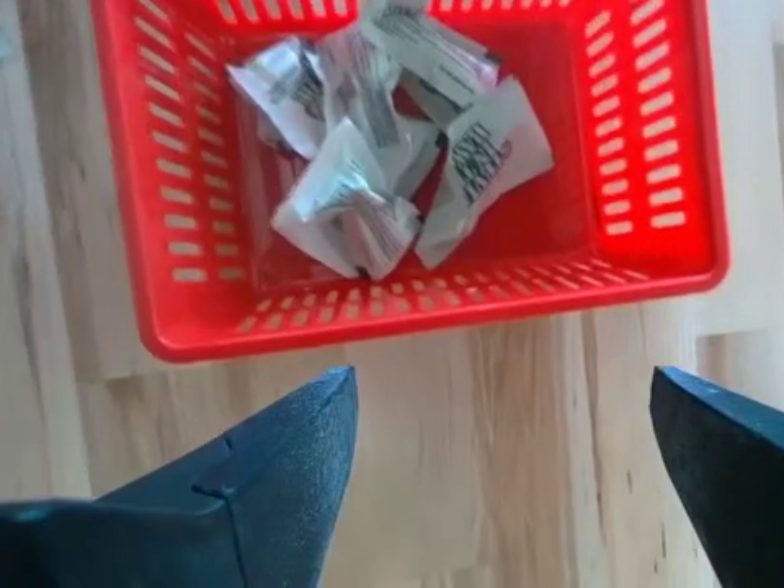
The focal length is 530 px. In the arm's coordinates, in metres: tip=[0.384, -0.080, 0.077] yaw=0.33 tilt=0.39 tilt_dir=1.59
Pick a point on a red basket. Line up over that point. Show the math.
Red basket: pixel (418, 311)
Going straight down, the gripper lands at: (457, 350)
Gap right in the picture ≈ -0.017 m
Gap up in the picture ≈ 0.015 m
Picture right, in the arm's axes = (cos(yaw), sin(yaw)) = (cos(0.33), sin(0.33)) = (0.946, 0.324)
Picture up, in the arm's axes = (-sin(yaw), cos(yaw)) = (-0.324, 0.946)
Move = gap right * picture right + gap up * picture up = -0.017 * (0.946, 0.324) + 0.015 * (-0.324, 0.946) = (-0.021, 0.009) m
Target = tip + move = (0.384, -0.080) + (-0.021, 0.009) = (0.363, -0.071) m
Length of the move = sqrt((-0.021)^2 + 0.009^2) = 0.023 m
Lined up before the move (within 0.02 m)? 0.023 >= 0.02, so no
